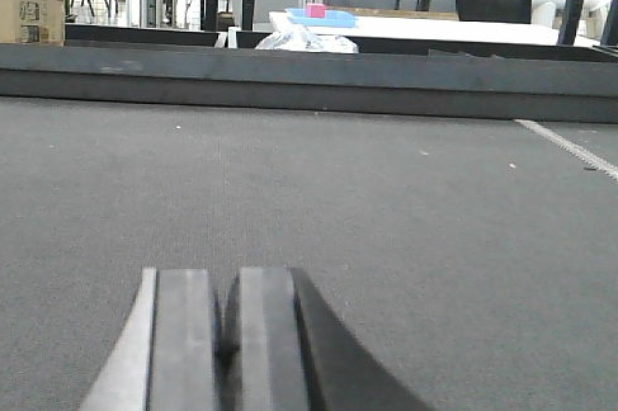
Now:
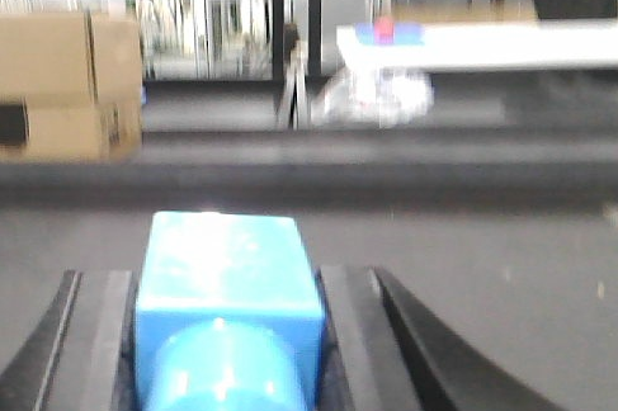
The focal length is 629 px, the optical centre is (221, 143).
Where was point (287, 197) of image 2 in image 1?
[214, 92]
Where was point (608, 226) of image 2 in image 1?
[519, 126]
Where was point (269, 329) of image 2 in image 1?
out of view
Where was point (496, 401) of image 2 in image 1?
on the gripper
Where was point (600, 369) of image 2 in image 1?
[512, 210]
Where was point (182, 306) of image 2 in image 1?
out of view
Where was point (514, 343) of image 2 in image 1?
[429, 191]
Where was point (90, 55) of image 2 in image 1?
out of view
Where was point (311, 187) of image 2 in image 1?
[237, 83]
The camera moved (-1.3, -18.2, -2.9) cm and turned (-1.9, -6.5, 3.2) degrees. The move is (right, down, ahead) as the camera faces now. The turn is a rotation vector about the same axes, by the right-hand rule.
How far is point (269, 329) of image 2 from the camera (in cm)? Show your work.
Match in image 1: out of view, so can't triangulate
Estimated depth: about 9.2 cm
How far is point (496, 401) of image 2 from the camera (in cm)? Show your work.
Match in image 1: it moves with the camera, so can't triangulate
Estimated depth: about 7.4 cm
